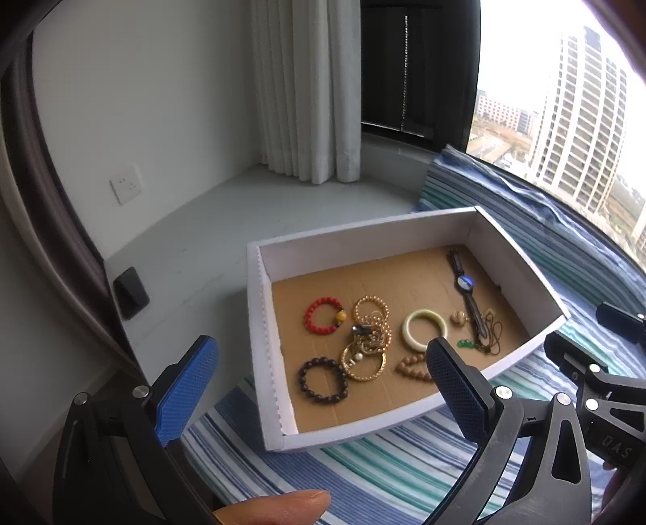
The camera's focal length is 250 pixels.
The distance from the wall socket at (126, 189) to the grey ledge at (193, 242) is 27.1 cm.
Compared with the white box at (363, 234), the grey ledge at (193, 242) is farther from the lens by 12.5 cm.
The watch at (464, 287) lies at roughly 40.0 cm from the camera.
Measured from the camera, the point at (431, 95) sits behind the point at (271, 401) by 31.0 cm.
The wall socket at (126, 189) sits 49.2 cm from the camera.
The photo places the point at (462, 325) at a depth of 35.2 cm.
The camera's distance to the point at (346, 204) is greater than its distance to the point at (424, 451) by 37.6 cm.
